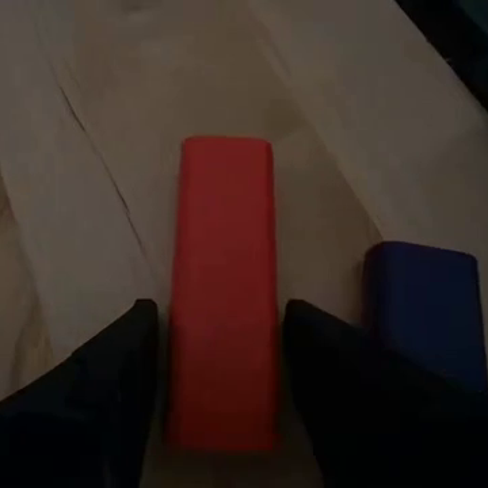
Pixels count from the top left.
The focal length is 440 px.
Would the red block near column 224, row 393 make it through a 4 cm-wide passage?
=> yep
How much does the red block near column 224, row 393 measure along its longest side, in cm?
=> 7.1 cm
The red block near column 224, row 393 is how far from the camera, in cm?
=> 8.9 cm
